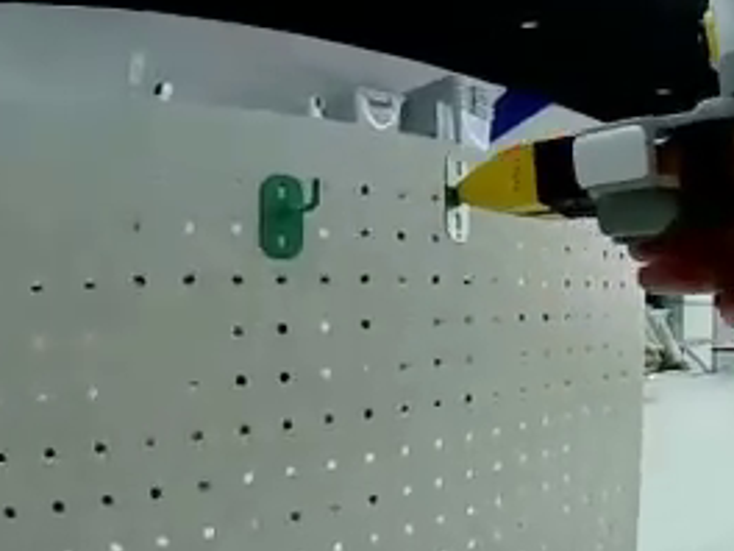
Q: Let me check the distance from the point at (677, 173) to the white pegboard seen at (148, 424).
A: 25.5 cm
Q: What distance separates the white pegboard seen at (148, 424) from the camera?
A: 26.7 cm
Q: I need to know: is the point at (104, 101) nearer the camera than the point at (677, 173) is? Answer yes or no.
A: no
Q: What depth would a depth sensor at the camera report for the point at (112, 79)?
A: 251.8 cm
